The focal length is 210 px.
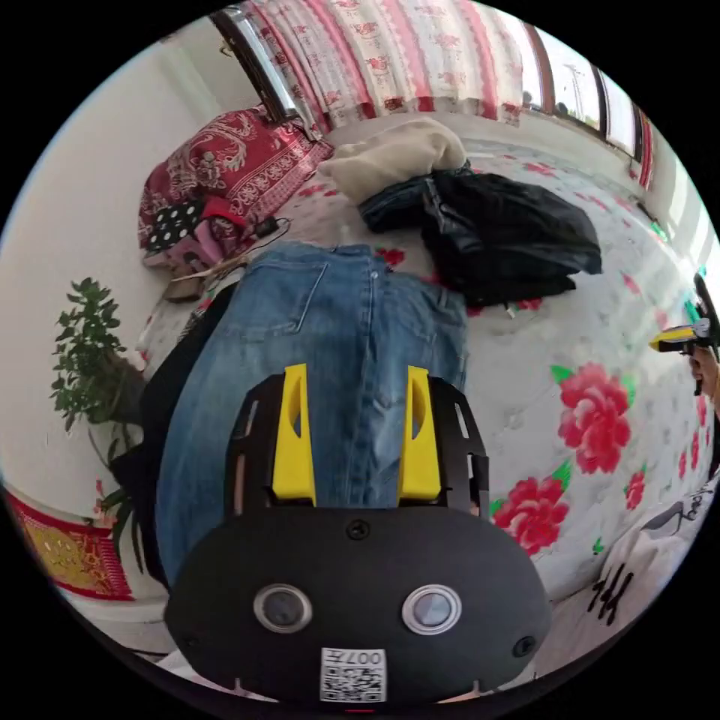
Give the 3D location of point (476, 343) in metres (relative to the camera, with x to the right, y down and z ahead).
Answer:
(0.200, -0.039, 0.337)

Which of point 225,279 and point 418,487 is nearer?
point 418,487

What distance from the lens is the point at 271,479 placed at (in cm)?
6.2

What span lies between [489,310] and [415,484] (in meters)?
0.399

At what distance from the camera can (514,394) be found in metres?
0.288

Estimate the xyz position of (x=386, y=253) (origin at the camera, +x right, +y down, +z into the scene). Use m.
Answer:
(0.060, -0.279, 0.479)

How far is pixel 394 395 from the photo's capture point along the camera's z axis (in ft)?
0.828

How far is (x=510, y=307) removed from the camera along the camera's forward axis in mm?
346

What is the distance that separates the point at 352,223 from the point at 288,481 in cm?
70.9

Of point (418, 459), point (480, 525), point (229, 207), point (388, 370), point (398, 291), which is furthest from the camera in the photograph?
point (229, 207)

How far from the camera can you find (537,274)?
11.41 inches

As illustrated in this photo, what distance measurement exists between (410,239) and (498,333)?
329 millimetres

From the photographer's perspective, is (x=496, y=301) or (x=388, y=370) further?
(x=496, y=301)

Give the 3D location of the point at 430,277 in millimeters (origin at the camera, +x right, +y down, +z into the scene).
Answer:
(145, -189, 416)

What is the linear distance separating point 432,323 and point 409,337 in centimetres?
6.0

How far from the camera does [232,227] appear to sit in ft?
2.041

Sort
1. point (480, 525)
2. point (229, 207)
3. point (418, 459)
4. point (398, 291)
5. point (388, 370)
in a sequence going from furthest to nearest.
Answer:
point (229, 207) > point (398, 291) > point (388, 370) > point (418, 459) > point (480, 525)

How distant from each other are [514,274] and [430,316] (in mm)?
183

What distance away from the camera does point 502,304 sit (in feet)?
1.154

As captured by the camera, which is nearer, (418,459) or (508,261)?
(418,459)

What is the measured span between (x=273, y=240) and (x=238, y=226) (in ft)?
0.583

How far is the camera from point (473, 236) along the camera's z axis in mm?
278

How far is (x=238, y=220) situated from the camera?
0.619 meters
